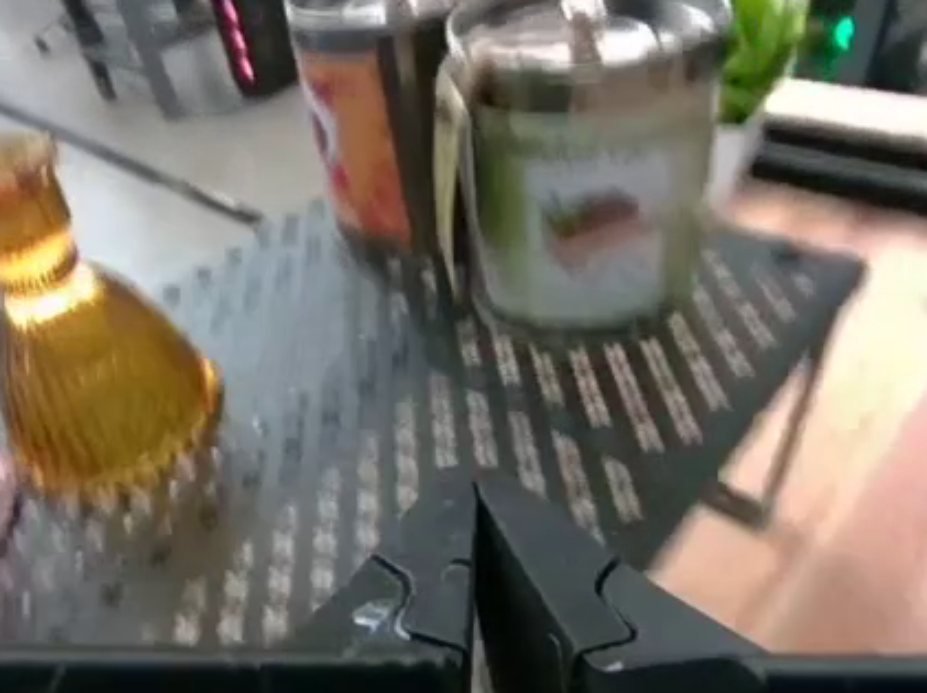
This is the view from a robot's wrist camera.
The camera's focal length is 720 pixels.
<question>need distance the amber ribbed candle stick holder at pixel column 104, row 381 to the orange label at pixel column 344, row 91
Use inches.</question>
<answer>4.7 in</answer>
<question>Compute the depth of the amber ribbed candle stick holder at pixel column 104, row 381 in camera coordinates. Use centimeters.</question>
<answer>21.5 cm</answer>
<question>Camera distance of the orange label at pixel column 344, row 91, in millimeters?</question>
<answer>233 mm</answer>
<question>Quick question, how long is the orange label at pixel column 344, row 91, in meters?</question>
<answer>0.062 m</answer>
